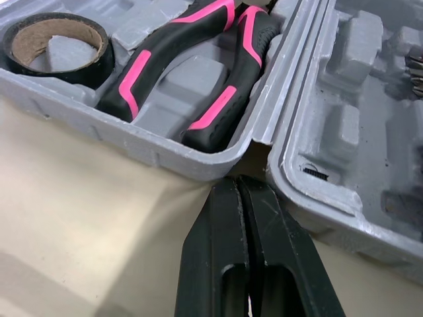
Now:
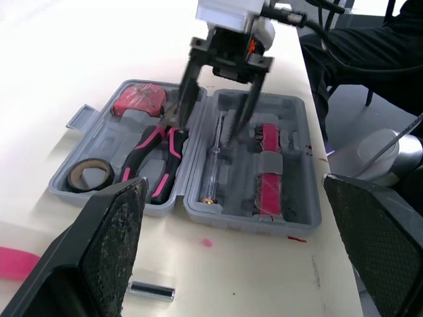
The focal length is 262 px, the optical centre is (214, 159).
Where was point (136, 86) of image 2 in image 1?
out of view
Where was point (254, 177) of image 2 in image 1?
[418, 147]
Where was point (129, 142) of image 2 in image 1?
[160, 10]
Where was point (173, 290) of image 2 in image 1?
out of view
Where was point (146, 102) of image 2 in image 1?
out of view
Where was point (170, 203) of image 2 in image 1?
[235, 155]
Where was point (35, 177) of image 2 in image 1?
out of view
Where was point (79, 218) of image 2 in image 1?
on the gripper
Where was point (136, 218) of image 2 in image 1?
on the gripper
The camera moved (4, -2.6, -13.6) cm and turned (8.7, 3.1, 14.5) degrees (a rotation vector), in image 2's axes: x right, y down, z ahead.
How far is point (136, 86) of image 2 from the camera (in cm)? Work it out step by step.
Same point in image 1: out of view, so can't triangulate
Depth by eye ~ 33.5 cm
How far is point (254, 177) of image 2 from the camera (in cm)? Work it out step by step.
Same point in image 1: (418, 147)
Lens distortion: small
Corrected for the turn = (418, 147) rotated by (-8.7, -3.1, -14.5) degrees = (390, 139)
Disparity in x = 390 - 254 = 136 px
Pixels from centre = 390 - 214 = 176 px
Depth = (focal length * move right - pixels from centre * move ahead) / disparity = (262 * 4 - 176 * (-13.6)) / 136 = (1048 - (-2393.6)) / 136 = 3441.6 / 136 = 25.3 cm
